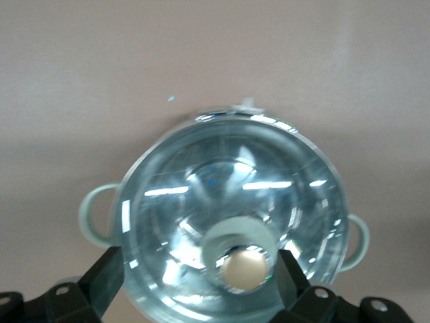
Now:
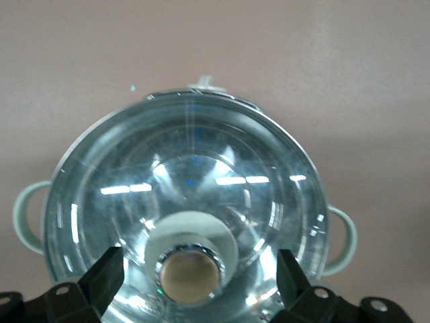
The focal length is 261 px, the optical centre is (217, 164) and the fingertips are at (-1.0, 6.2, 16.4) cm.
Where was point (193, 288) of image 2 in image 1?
[248, 278]
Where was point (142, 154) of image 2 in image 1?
[180, 164]
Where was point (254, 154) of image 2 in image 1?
[277, 162]
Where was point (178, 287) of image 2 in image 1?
[236, 277]
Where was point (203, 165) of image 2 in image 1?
[232, 171]
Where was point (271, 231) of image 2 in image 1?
[290, 232]
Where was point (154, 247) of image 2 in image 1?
[213, 245]
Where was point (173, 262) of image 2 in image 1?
[233, 257]
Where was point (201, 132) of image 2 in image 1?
[232, 143]
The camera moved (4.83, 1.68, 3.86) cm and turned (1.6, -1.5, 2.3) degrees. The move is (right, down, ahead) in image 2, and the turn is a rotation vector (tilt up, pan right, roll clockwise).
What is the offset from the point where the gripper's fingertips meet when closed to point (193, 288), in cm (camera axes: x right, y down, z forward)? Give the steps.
Same point in image 1: (248, 278)
Lens distortion: small
Corrected for the turn = (248, 278) rotated by (-1.6, 1.5, -2.3) degrees = (260, 286)
Shift in x = 260 − 193 = 67 px
Pixels from centre = 260 − 217 = 43 px
Depth = (focal length × move right − pixels from centre × move ahead) / shift = (261 × 4.83 − 43 × 3.86) / 67 = (1260.63 − 165.98) / 67 = 1094.65 / 67 = 16.3 cm
Right of the camera = (x − centre x) × depth / focal length = (193 − 217) × 16.3 / 261 = -1.5 cm
Down from the camera = (y − centre y) × depth / focal length = (288 − 164) × 16.3 / 261 = 7.7 cm
Offset = (right, down, depth) − fingertips = (-1.5, 7.7, 16.3) − (-1.0, 6.2, 16.4) = (-0.5, 1.5, -0.1) cm
Would the fingertips close on that exact spot? maybe
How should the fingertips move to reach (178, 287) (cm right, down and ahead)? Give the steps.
Same point in image 1: (236, 277)
Lens distortion: small
Corrected for the turn = (236, 277) rotated by (-1.6, 1.5, -2.3) degrees = (248, 285)
Shift in x = 248 − 178 = 70 px
Pixels from centre = 248 − 217 = 31 px
Depth = (focal length × move right − pixels from centre × move ahead) / shift = (261 × 4.83 − 31 × 3.86) / 70 = (1260.63 − 119.66) / 70 = 1140.97 / 70 = 16.3 cm
Right of the camera = (x − centre x) × depth / focal length = (178 − 217) × 16.3 / 261 = -2.4 cm
Down from the camera = (y − centre y) × depth / focal length = (287 − 164) × 16.3 / 261 = 7.7 cm
Offset = (right, down, depth) − fingertips = (-2.4, 7.7, 16.3) − (-1.0, 6.2, 16.4) = (-1.4, 1.5, -0.1) cm
Would the fingertips close on that exact spot? maybe
